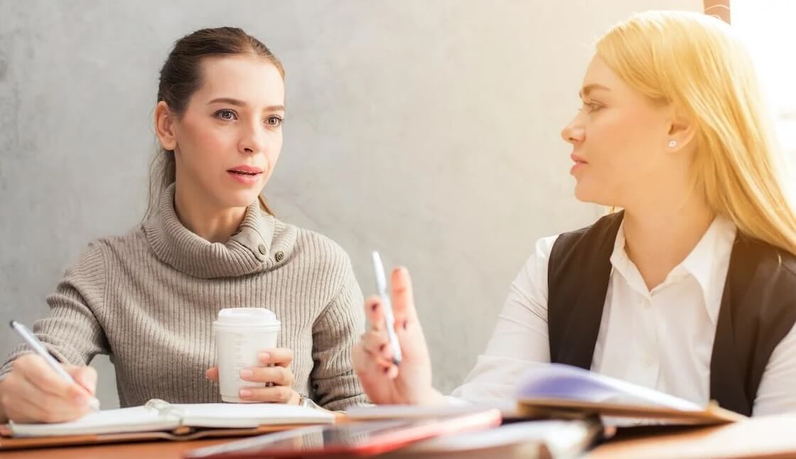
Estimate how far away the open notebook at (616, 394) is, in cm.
156.3
